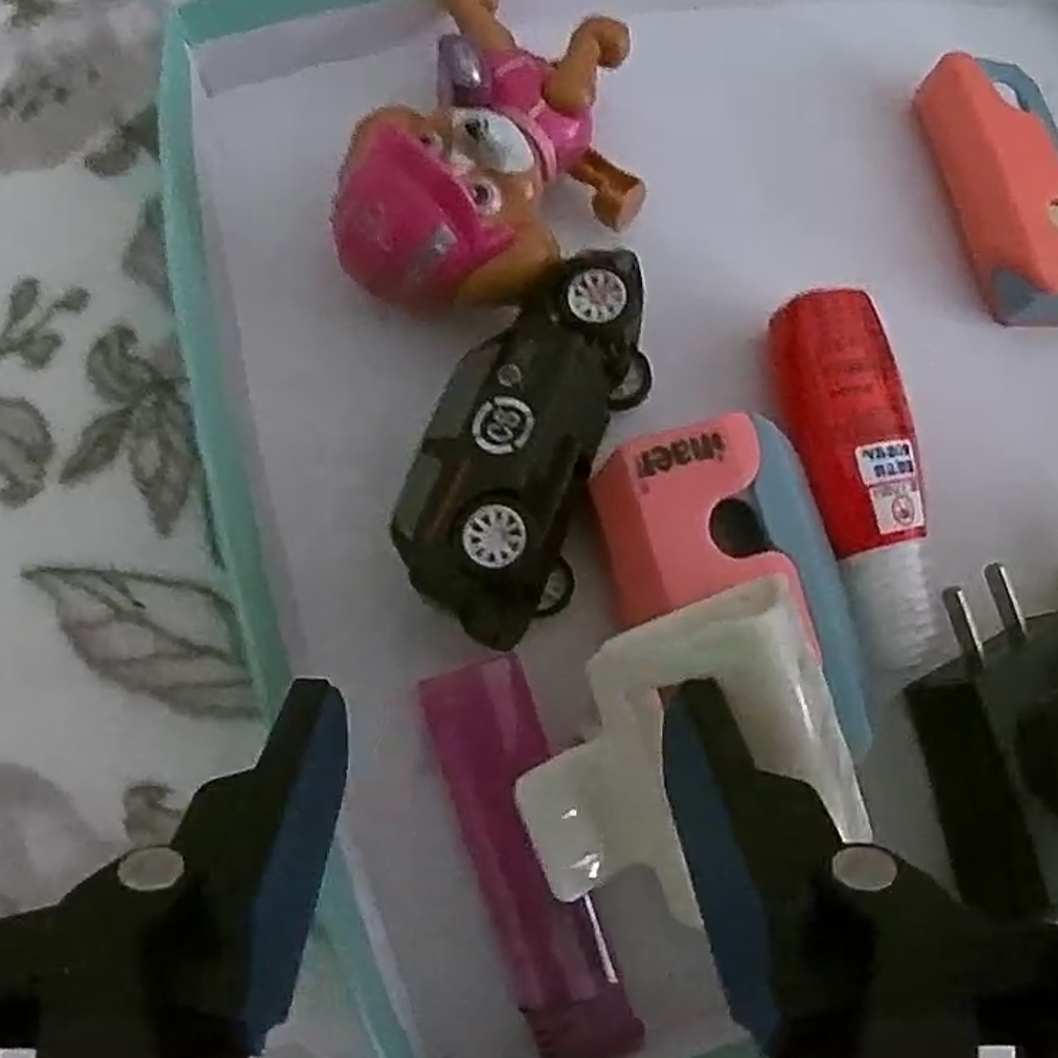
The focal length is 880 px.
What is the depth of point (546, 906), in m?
0.144
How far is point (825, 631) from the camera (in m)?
0.149
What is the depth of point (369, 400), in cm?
17.2
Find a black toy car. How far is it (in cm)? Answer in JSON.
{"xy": [521, 416], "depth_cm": 14.2}
